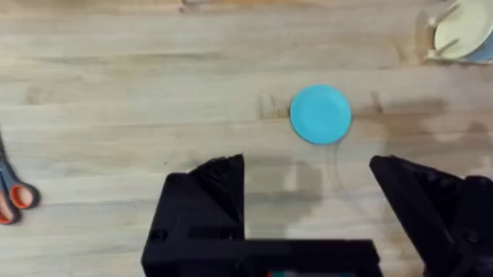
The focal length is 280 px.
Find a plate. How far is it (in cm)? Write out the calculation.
Position in the image: (320, 108)
Opposite edges: (290, 114), (350, 114)
Span in the image = 350 - 290 = 60 px
Physical span ≈ 11.6 cm
Depth = focal length · physical span / span in the image = 280 · 11.6 / 60 = 54.1 cm
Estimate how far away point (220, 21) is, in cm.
55.6
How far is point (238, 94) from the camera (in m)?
0.538
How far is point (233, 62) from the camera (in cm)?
54.5
